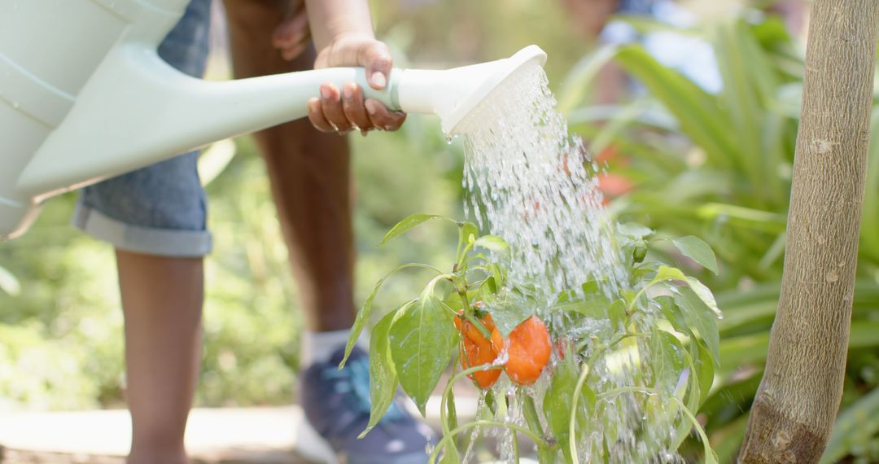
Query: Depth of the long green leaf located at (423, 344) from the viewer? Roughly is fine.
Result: 108 cm
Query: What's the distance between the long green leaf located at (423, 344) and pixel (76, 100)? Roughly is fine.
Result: 45 cm
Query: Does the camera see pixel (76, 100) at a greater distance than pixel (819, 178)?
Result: yes
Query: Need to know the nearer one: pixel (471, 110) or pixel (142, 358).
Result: pixel (471, 110)
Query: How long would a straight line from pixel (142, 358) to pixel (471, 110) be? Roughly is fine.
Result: 55 cm
